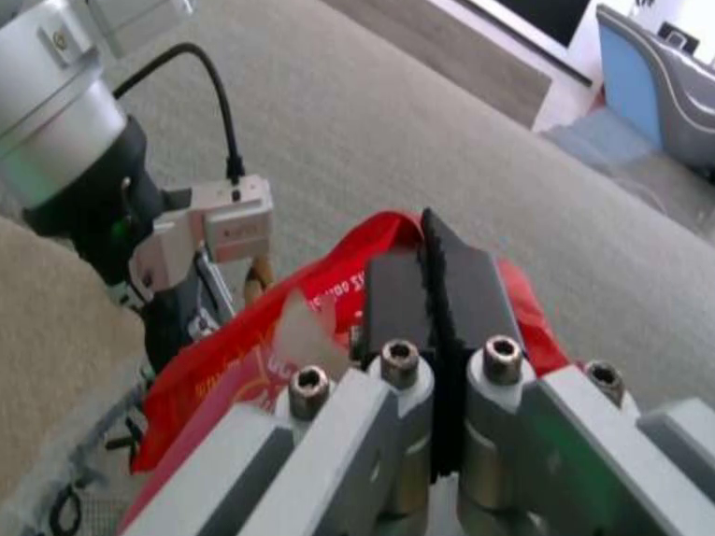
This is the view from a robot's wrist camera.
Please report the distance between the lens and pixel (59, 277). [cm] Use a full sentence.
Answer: In this image, the depth of pixel (59, 277) is roughly 65.8 cm.
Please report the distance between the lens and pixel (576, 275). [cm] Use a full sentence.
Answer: In this image, the depth of pixel (576, 275) is roughly 156.2 cm.
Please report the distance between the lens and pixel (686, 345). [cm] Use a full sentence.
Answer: In this image, the depth of pixel (686, 345) is roughly 161.3 cm.
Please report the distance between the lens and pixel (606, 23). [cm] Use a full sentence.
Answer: In this image, the depth of pixel (606, 23) is roughly 423.5 cm.
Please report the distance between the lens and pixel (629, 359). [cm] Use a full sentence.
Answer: In this image, the depth of pixel (629, 359) is roughly 133.6 cm.
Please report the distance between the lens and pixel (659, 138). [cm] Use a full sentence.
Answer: In this image, the depth of pixel (659, 138) is roughly 417.0 cm.
